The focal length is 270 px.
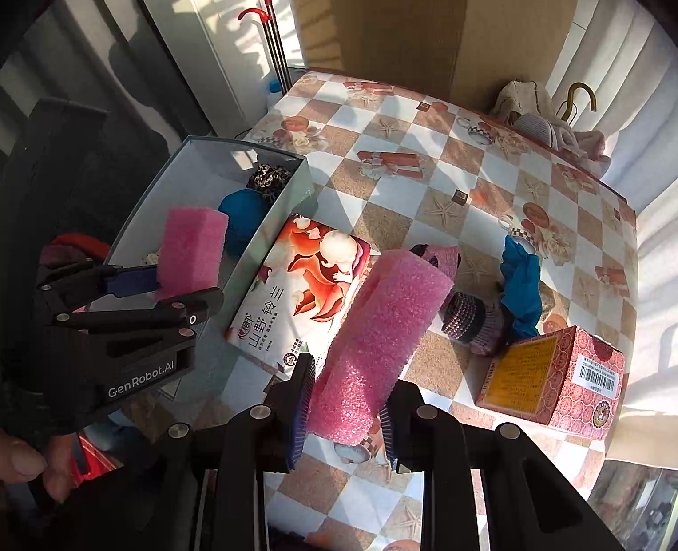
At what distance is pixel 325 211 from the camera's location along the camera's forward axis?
0.36m

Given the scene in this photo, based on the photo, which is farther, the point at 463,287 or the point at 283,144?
the point at 283,144

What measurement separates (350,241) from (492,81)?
619 millimetres

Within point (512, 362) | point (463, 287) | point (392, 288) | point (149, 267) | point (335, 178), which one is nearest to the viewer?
point (392, 288)

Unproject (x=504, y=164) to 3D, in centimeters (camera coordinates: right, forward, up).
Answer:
(26.8, 36.4, 18.6)

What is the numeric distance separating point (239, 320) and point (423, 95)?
491 mm

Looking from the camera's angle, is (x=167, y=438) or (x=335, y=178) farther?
(x=335, y=178)

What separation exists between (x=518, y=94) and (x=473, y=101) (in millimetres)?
131

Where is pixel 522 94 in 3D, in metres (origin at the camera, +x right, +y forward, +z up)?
(0.473, 0.479, 0.484)

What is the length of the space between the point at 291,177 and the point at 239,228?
0.08 m

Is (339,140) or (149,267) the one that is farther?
(339,140)

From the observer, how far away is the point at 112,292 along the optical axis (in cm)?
12.7

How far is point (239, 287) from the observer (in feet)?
0.82

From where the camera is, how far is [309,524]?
219mm

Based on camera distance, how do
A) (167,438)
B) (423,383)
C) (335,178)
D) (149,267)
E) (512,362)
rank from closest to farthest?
(167,438) → (149,267) → (512,362) → (423,383) → (335,178)

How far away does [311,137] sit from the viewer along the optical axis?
409 millimetres

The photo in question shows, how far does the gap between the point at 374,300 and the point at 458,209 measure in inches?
12.21

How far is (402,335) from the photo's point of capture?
0.287 ft

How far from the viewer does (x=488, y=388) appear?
24.8 centimetres

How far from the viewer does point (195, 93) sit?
872 millimetres

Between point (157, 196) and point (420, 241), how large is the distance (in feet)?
1.18

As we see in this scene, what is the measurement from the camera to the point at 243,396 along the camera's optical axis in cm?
28.8

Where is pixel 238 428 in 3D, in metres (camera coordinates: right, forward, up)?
(-0.029, 0.067, -0.044)
